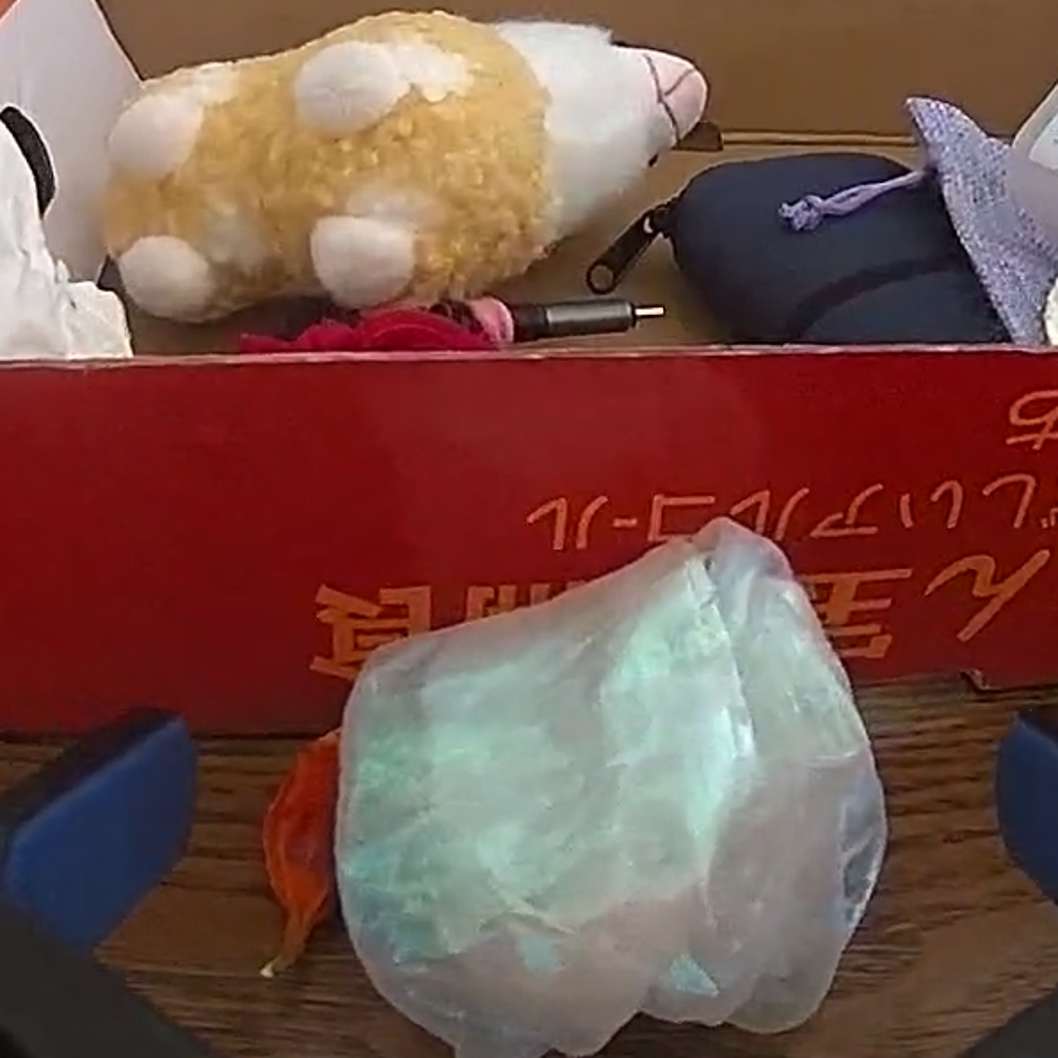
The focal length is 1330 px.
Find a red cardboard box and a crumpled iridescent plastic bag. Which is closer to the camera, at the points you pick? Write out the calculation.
Red cardboard box: at (256, 521), depth ~ 16.5 cm
Crumpled iridescent plastic bag: at (603, 833), depth ~ 12.8 cm
Compare the depths: 12.8 < 16.5
Closer to the camera: crumpled iridescent plastic bag
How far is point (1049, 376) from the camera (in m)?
0.166
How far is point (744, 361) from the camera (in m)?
0.159
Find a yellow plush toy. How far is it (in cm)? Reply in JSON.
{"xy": [363, 175], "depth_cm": 23.7}
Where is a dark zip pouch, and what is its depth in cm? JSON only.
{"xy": [825, 255], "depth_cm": 26.6}
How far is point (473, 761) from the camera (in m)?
0.134
